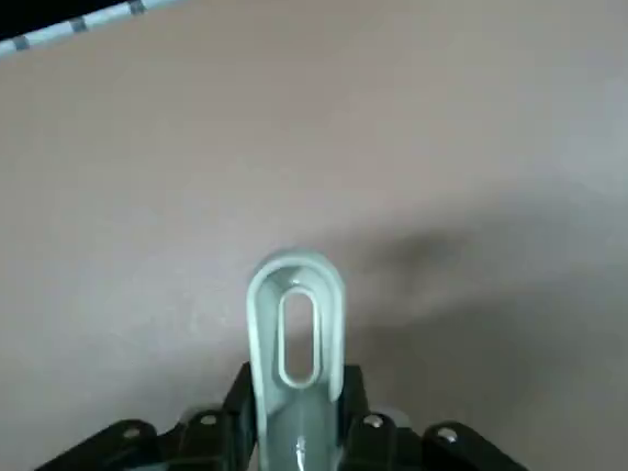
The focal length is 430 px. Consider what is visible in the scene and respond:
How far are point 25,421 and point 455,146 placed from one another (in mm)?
310

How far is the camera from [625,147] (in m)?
0.26

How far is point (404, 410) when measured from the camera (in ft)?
0.81

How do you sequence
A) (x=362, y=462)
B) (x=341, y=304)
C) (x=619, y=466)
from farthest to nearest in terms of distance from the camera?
(x=619, y=466), (x=341, y=304), (x=362, y=462)

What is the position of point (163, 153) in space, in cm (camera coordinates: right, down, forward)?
(-9.4, -5.2, 27.1)

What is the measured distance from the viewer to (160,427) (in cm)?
25.2

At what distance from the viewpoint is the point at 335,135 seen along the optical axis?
10.49 inches

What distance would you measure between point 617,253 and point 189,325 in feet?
0.86

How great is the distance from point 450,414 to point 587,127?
0.19 metres

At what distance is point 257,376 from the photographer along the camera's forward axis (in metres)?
0.13

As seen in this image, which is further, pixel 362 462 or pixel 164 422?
pixel 164 422

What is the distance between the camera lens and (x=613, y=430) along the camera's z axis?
9.40 inches

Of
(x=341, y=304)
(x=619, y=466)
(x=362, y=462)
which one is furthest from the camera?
(x=619, y=466)

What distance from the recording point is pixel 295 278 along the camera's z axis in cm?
14.6

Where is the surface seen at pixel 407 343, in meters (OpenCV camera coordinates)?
(0.056, 0.064, 0.250)

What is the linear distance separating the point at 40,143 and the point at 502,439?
0.34 metres

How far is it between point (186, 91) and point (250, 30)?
5.7 cm

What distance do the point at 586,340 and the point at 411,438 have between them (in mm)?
196

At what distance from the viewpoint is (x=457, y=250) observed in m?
0.26

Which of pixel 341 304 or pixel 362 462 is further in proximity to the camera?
pixel 341 304

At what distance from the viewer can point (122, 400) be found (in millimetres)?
255

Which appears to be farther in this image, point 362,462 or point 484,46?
point 484,46

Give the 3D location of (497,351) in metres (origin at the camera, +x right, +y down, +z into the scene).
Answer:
(0.109, 0.069, 0.247)
